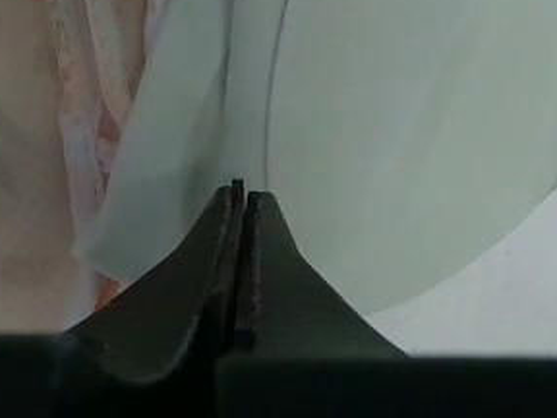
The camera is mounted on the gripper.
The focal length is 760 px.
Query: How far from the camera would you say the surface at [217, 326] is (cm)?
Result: 8.5 centimeters from the camera.
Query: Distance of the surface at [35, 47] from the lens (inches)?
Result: It's about 6.8 inches away.
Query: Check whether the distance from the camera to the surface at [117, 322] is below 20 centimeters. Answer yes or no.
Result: Yes.
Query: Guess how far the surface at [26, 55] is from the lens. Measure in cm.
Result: 17.1 centimeters from the camera.
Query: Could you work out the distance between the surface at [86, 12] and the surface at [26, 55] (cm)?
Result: It comes to 2.0 centimeters.
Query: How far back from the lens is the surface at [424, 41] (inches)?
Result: Estimated at 7.5 inches.
